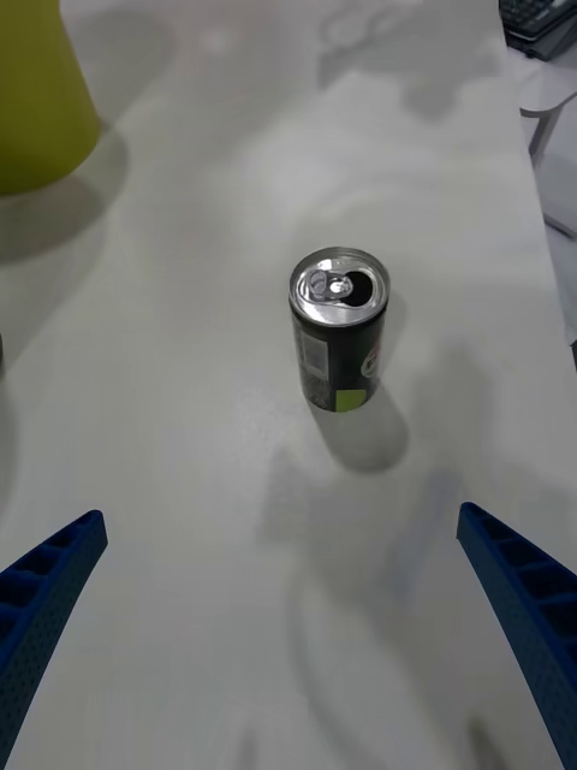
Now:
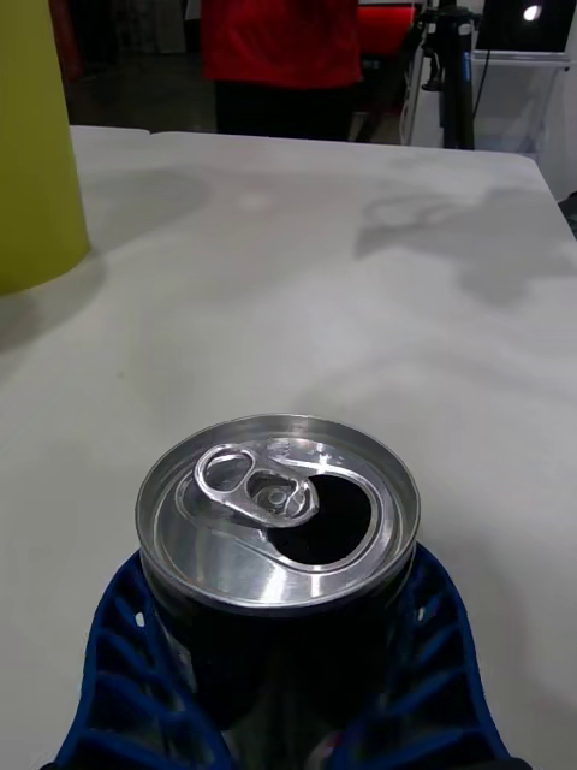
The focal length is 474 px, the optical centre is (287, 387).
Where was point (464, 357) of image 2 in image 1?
[408, 169]
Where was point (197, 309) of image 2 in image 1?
[210, 165]
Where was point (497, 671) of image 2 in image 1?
[424, 340]
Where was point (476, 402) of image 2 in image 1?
[415, 201]
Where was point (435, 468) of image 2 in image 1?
[391, 249]
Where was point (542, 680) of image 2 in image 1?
[445, 340]
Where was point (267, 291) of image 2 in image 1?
[257, 138]
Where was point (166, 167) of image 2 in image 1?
[118, 5]
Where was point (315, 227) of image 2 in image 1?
[279, 62]
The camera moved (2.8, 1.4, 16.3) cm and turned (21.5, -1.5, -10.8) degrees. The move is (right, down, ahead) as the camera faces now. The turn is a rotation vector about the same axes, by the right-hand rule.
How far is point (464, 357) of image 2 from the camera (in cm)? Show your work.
Same point in image 1: (408, 169)
Lens distortion: small
Without the rotation = (408, 169) rotated by (-21.5, 1.5, 10.8) degrees = (431, 384)
Parallax in x = 431 − 464 = -33 px
Pixels from centre = 431 − 287 = 144 px
Depth = (focal length × move right − pixels from centre × move ahead) ÷ parallax = (474 × 2.8 − 144 × 16.3) ÷ (-33) = (1327.2 − 2347.2) ÷ (-33) = -1020 ÷ (-33) = 30.9 cm
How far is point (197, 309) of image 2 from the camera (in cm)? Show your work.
Same point in image 1: (210, 165)
Lens distortion: small
Without the rotation = (210, 165) rotated by (-21.5, 1.5, 10.8) degrees = (252, 349)
Parallax in x = 252 − 197 = 55 px
Pixels from centre = 252 − 287 = -35 px
Depth = (focal length × move right − pixels from centre × move ahead) ÷ parallax = (474 × 2.8 − (-35) × 16.3) ÷ 55 = (1327.2 − (-570.5)) ÷ 55 = 1897.7 ÷ 55 = 34.5 cm
